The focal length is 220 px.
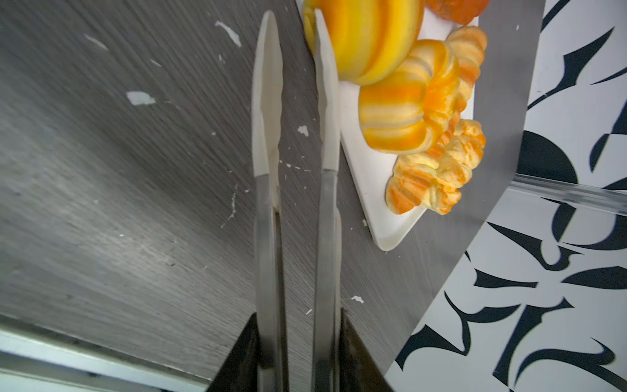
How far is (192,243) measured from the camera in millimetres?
151

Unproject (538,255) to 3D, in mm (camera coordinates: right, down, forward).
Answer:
(565, 125, 518)

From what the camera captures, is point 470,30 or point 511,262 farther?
point 511,262

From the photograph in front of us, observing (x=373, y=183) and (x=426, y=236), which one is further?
(x=426, y=236)

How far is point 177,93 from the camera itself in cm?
12.2

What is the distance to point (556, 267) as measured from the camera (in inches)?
19.25

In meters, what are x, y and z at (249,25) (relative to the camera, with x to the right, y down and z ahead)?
(-0.030, -0.097, 0.132)

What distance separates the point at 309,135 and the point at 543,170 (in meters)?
0.752

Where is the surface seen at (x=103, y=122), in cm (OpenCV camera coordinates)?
(-9.6, -3.5, 10.8)

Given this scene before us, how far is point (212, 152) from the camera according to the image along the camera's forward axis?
5.54 inches

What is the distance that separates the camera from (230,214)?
0.524 feet

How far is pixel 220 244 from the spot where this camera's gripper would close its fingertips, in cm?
9.1

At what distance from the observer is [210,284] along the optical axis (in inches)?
6.58

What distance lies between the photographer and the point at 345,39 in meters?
0.133

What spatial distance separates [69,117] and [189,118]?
2.01 inches

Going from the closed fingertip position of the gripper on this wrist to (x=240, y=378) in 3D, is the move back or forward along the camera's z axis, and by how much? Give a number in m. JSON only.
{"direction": "back", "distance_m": 0.032}

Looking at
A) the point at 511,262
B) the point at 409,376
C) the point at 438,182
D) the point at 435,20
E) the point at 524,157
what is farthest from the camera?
the point at 524,157

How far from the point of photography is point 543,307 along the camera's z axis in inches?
18.04

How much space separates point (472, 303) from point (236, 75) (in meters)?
0.663

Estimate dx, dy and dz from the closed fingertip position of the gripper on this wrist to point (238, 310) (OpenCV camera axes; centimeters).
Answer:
(-5.2, 4.0, 9.6)

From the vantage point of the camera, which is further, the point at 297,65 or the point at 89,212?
the point at 297,65

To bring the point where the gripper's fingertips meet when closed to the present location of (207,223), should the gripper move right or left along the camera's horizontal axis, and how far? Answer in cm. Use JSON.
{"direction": "left", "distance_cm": 6.3}

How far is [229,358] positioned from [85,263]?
0.110 metres

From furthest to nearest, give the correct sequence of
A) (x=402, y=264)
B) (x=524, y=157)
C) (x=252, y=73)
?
(x=524, y=157) → (x=402, y=264) → (x=252, y=73)

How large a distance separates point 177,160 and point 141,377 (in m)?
0.149

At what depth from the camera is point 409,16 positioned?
0.132 m
